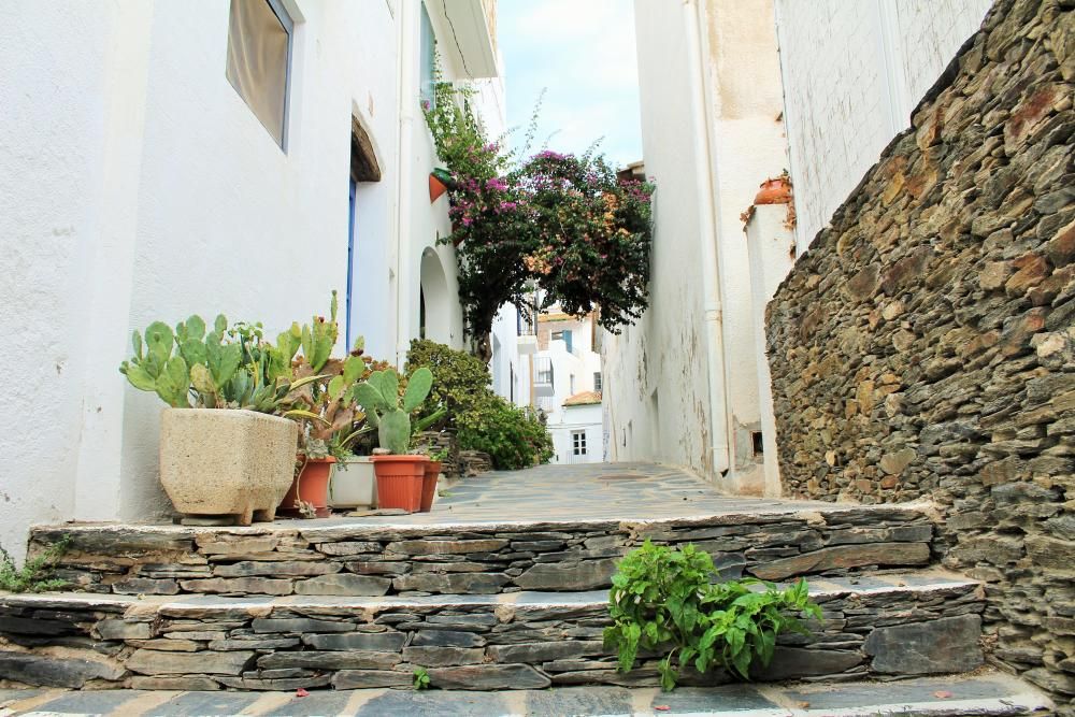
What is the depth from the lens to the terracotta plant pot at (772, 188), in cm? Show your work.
Opposite edges: (754, 196), (792, 196)
Real size parallel to the image plane: about 24.8 cm
Size in the image = 792 - 754 = 38 px
Focal length: about 740 px
Depth = focal length * real size / size in the image = 740 * 24.8 / 38 = 482.9 cm
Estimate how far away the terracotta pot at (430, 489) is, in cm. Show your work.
Opposite edges: (434, 459), (426, 512)
Real size parallel to the image plane: about 30.5 cm
Size in the image = sqrt((434 - 426)^2 + (512 - 459)^2) = 54 px
Depth = focal length * real size / size in the image = 740 * 30.5 / 54 = 418.0 cm
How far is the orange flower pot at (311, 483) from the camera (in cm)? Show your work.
Opposite edges: (307, 457), (307, 517)
Real size parallel to the image plane: about 29.9 cm
Size in the image = 517 - 457 = 60 px
Depth = focal length * real size / size in the image = 740 * 29.9 / 60 = 368.8 cm
